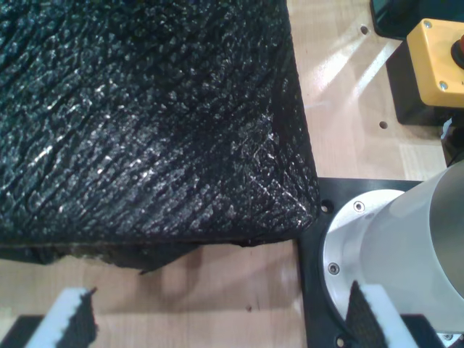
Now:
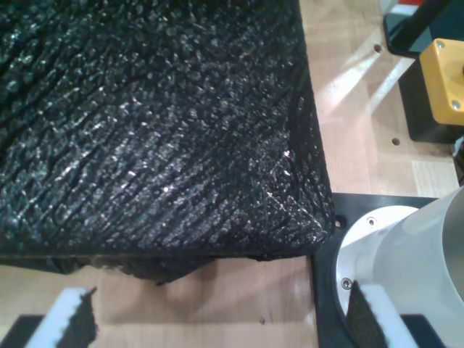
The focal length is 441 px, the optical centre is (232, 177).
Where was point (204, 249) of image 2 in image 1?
[186, 235]
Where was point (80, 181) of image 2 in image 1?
[54, 167]
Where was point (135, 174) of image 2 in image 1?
[112, 159]
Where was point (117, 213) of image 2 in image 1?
[94, 199]
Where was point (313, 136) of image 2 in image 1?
[298, 119]
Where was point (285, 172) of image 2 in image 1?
[269, 155]
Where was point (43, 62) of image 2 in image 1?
[15, 44]
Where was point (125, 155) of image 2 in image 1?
[101, 139]
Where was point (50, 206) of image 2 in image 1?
[22, 194]
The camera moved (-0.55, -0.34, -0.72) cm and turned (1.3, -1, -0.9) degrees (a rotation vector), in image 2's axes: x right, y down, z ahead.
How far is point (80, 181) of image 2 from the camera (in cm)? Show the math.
In image 1: (54, 167)
Lens distortion: small
Corrected for the turn = (54, 167) rotated by (-1.3, 1, 0.9) degrees = (63, 174)
Disparity in x = 63 - 80 = -17 px
Pixels from centre = 63 - 232 = -169 px
Depth = (focal length * move right - pixels from centre * move ahead) / disparity = (441 * (-0.55) - (-169) * (-0.72)) / (-17) = (-242.55 - 121.68) / (-17) = -364.23 / (-17) = 21.4 cm
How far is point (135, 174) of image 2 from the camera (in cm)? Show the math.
In image 1: (112, 159)
Lens distortion: small
Corrected for the turn = (112, 159) rotated by (-1.3, 1, 0.9) degrees = (121, 167)
Disparity in x = 121 - 135 = -14 px
Pixels from centre = 121 - 232 = -111 px
Depth = (focal length * move right - pixels from centre * move ahead) / disparity = (441 * (-0.55) - (-111) * (-0.72)) / (-14) = (-242.55 - 79.92) / (-14) = -322.47 / (-14) = 23.0 cm
